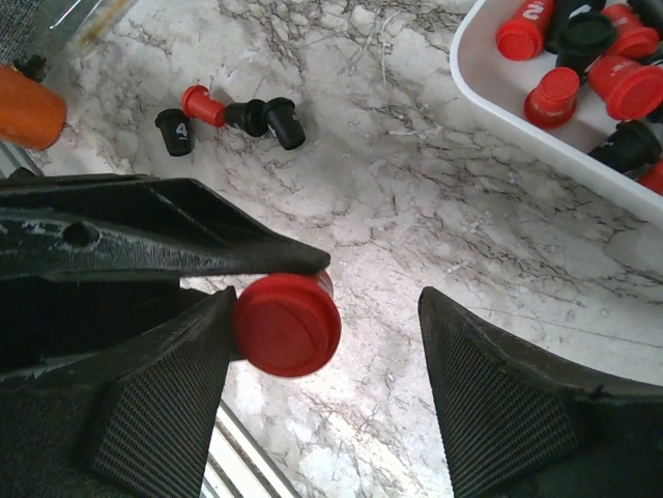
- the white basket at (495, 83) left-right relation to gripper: right
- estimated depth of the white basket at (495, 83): 33.7cm
